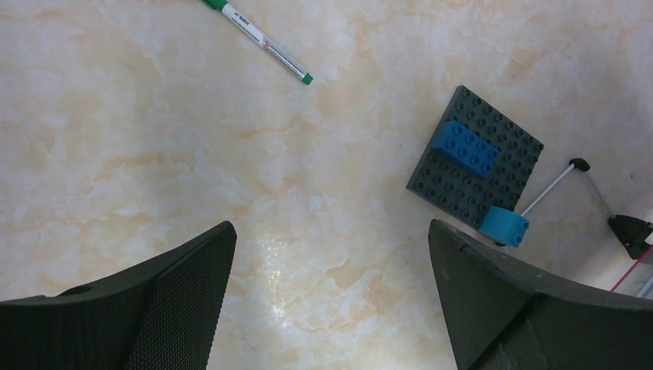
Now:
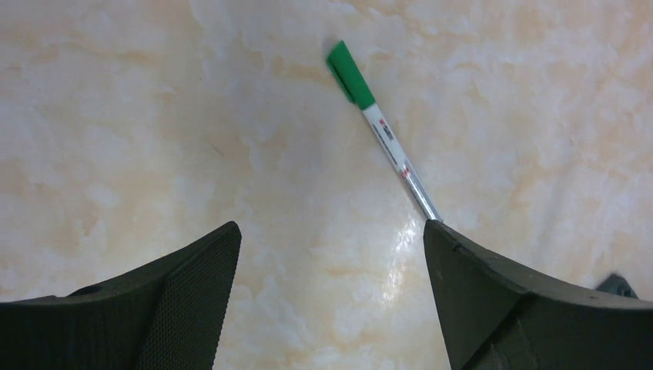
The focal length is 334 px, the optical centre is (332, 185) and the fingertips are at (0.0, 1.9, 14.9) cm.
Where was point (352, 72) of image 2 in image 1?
out of view
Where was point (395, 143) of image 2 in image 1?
[251, 26]
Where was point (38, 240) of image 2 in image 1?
[13, 164]
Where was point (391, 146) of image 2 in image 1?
[248, 28]
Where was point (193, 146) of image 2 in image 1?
[110, 67]
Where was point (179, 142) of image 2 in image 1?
[99, 66]
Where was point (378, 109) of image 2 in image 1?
[232, 8]
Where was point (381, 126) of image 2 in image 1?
[237, 17]
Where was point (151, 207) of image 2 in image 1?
[92, 119]
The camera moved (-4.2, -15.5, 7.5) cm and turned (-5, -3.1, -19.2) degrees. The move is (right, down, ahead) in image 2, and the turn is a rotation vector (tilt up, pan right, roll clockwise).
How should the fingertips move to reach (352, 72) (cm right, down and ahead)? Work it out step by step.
Same point in image 1: out of view, so can't triangulate
Depth: about 20.2 cm
Right of the camera = (x - centre x) * depth / focal length = (352 - 332) * 20.2 / 334 = 1.2 cm
Down from the camera = (y - centre y) * depth / focal length = (72 - 185) * 20.2 / 334 = -6.8 cm
Offset = (right, down, depth) - fingertips = (1.2, -6.8, 20.2) - (0.0, 1.9, 14.9) = (1.2, -8.7, 5.3) cm
Between the fingers? no
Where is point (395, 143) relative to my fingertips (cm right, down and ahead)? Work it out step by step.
Same point in image 1: (251, 26)
Lens distortion: small
Corrected for the turn = (251, 26) rotated by (5, 3.1, 19.2) degrees = (330, -25)
Shift in y = -25 - 143 = -168 px
Pixels from centre = -25 - 185 = -210 px
Depth = (focal length * move down - pixels from centre * move ahead) / shift = (334 * (-15.5) - (-210) * 7.5) / (-168) = (-5177 - (-1575)) / (-168) = -3602 / (-168) = 21.4 cm
Right of the camera = (x - centre x) * depth / focal length = (395 - 332) * 21.4 / 334 = 4.0 cm
Down from the camera = (y - centre y) * depth / focal length = (143 - 185) * 21.4 / 334 = -2.7 cm
Offset = (right, down, depth) - fingertips = (4.0, -2.7, 21.4) - (0.0, 1.9, 14.9) = (4.0, -4.6, 6.5) cm
Between the fingers? no
